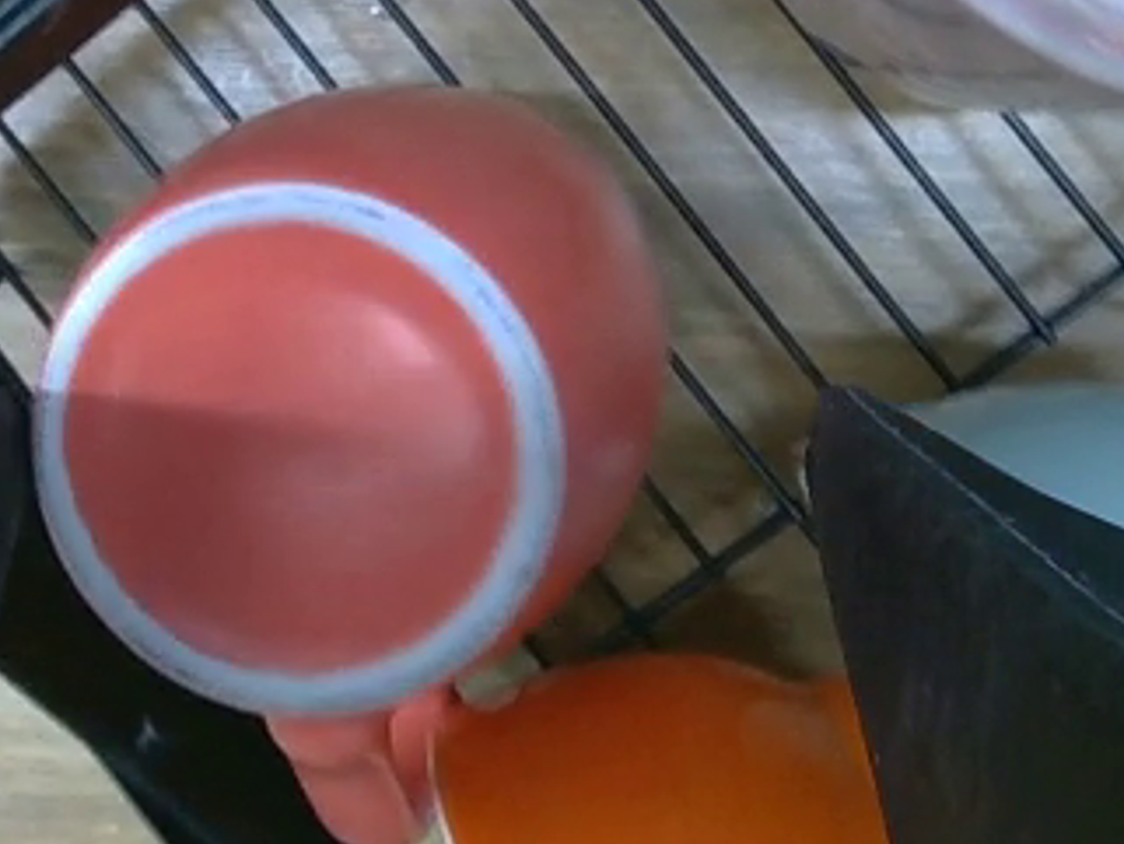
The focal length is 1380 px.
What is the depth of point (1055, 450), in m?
0.178
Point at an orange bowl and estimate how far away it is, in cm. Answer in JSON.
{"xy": [660, 828], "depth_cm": 17.9}
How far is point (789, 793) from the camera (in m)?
0.184
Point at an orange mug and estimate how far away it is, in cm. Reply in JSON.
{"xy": [358, 365], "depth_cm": 14.3}
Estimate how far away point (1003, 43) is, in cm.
13.1
